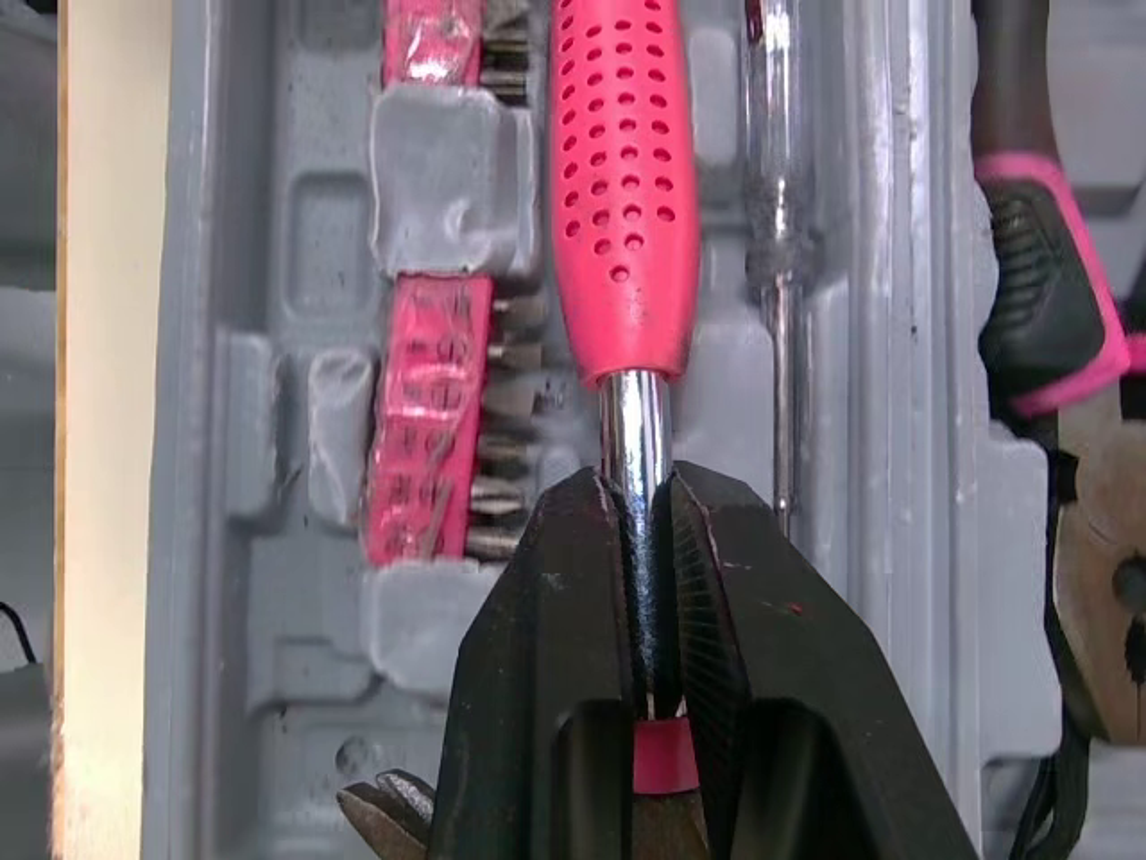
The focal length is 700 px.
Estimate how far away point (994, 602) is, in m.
0.11
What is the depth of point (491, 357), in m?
0.12
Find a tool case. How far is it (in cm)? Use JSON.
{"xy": [299, 662], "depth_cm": 11.4}
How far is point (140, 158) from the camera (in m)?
0.13
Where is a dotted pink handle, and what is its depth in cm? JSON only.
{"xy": [627, 215], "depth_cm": 10.4}
